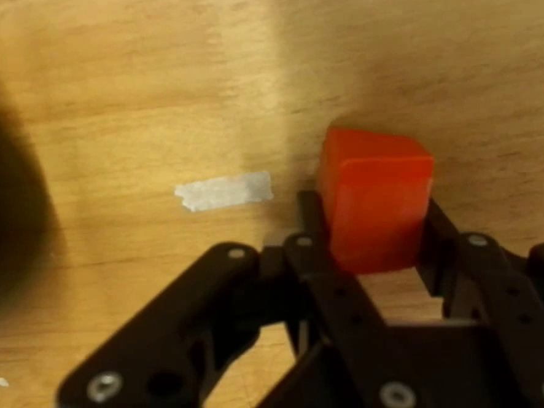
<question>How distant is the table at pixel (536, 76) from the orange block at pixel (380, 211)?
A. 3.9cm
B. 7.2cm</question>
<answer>B. 7.2cm</answer>
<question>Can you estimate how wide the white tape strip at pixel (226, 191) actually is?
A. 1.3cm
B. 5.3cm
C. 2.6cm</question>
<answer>A. 1.3cm</answer>
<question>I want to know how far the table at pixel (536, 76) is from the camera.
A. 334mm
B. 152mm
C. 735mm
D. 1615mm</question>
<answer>B. 152mm</answer>
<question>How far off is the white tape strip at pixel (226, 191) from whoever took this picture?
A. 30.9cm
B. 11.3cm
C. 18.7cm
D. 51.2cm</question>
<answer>C. 18.7cm</answer>
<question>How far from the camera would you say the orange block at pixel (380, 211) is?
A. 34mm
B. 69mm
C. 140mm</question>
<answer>C. 140mm</answer>
